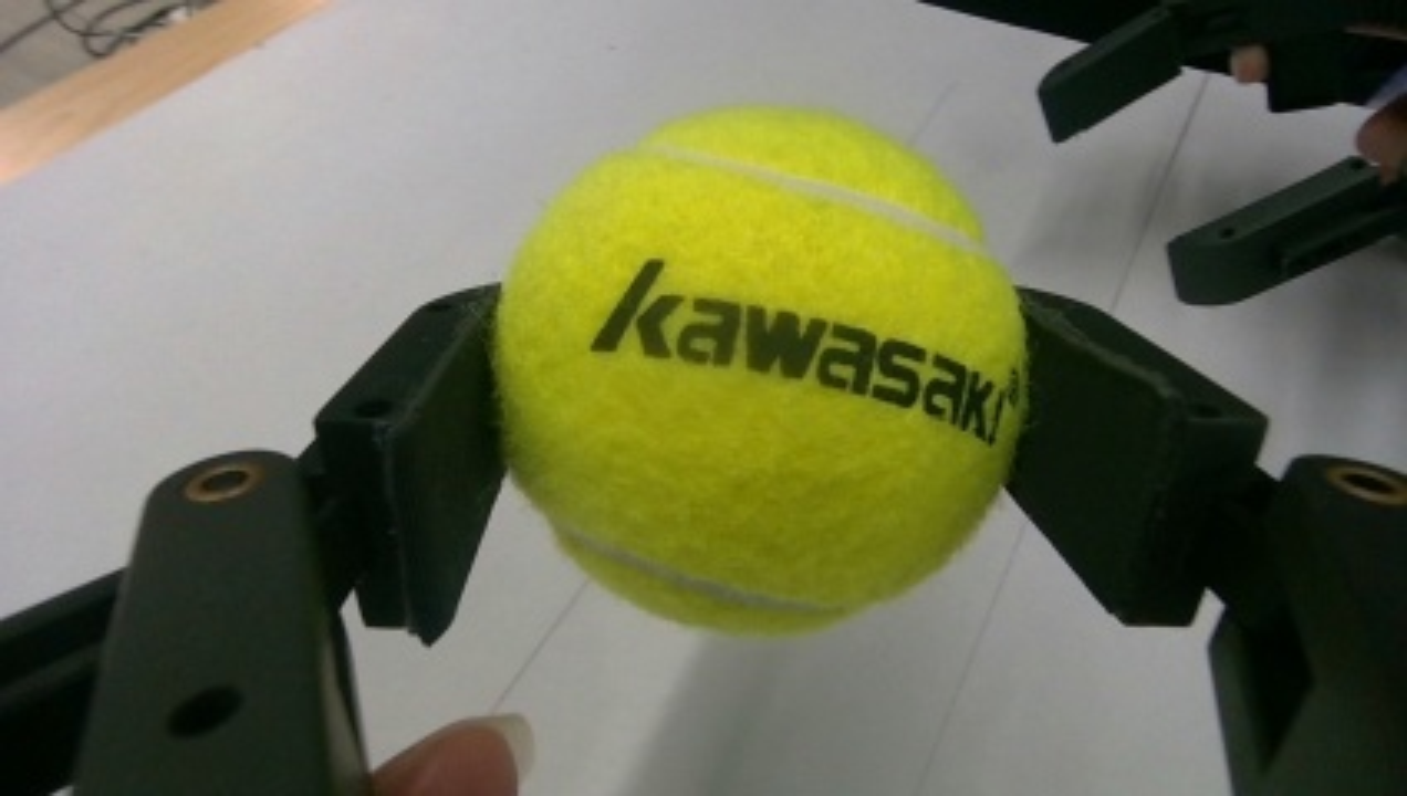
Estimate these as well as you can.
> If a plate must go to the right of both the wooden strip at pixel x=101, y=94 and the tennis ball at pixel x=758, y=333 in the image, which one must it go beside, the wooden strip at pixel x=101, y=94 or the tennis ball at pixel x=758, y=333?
the tennis ball
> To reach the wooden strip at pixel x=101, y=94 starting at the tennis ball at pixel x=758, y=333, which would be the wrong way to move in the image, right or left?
right
